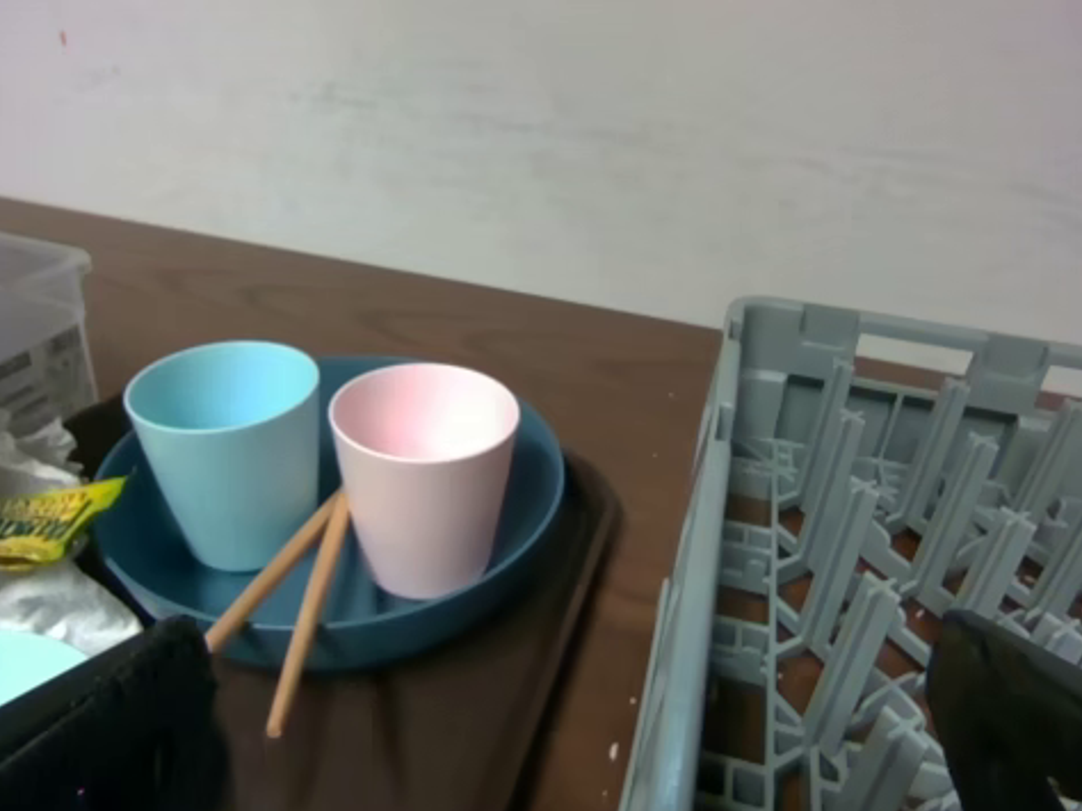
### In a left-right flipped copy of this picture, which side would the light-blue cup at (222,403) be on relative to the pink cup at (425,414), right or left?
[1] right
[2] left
1

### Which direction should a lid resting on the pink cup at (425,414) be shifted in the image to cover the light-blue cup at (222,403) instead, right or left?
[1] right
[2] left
2

